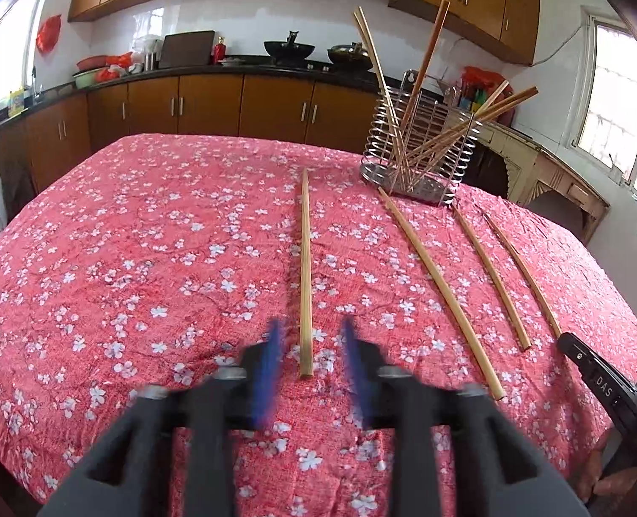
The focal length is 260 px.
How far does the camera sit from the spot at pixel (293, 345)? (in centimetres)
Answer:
13.5 centimetres
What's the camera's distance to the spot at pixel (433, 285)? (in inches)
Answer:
7.7 inches
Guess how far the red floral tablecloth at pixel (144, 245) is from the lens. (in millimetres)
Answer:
168 millimetres
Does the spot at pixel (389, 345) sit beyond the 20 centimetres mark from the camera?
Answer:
no
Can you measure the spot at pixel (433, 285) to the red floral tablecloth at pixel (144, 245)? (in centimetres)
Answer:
23.0 centimetres
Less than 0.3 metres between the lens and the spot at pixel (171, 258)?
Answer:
yes
